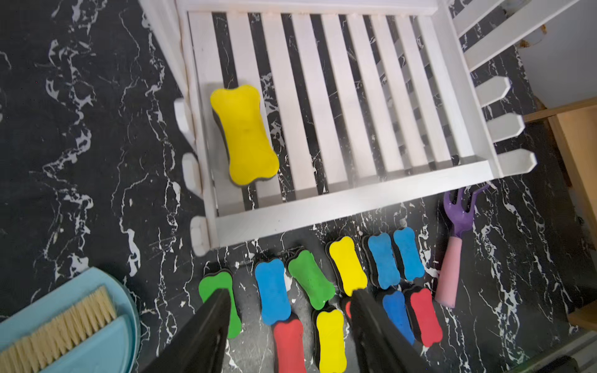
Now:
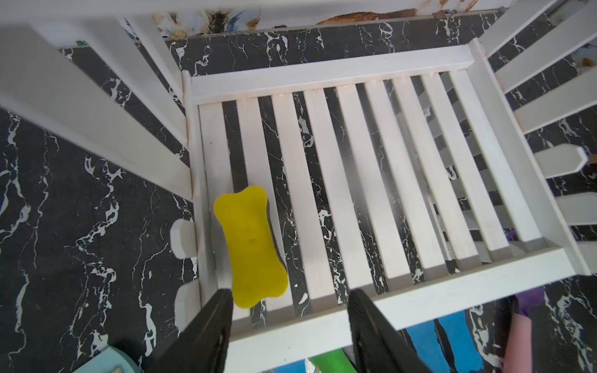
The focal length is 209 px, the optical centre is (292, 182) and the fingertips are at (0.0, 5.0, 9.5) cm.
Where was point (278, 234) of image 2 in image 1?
[268, 134]
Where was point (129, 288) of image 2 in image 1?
[108, 215]
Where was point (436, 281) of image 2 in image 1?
[396, 178]
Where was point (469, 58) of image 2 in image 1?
[434, 5]
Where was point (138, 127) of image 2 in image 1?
out of view
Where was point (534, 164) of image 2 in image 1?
[474, 95]
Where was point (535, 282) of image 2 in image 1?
[465, 183]
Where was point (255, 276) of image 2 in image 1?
[250, 159]
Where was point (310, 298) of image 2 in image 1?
[295, 189]
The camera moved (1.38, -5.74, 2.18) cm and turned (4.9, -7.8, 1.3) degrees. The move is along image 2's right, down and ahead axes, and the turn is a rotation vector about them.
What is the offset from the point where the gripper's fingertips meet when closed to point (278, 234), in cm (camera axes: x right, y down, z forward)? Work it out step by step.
Match in image 1: (268, 134)
Lens distortion: small, but non-square pixels can throw off triangulation
Depth by eye ≈ 15.7 cm
Right of the camera ≈ -1.0 cm
Down from the camera ≈ 3.7 cm
From the fingertips = (right, down, depth) - fingertips = (-1.0, 3.7, 15.7) - (0.0, 5.0, 9.5) = (-1.0, -1.3, 6.2) cm
Is that point where the fingertips would close? no
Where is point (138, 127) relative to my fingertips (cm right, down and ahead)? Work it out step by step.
Match in image 1: out of view, so can't triangulate
Depth by eye ≈ 9.2 cm
Right of the camera = (x - centre x) * depth / focal length = (138 - 292) * 9.2 / 209 = -6.8 cm
Down from the camera = (y - centre y) * depth / focal length = (127 - 182) * 9.2 / 209 = -2.4 cm
From the fingertips = (right, down, depth) - fingertips = (-6.8, -2.4, 9.2) - (0.0, 5.0, 9.5) = (-6.8, -7.4, -0.3) cm
Is that point where the fingertips would close? no
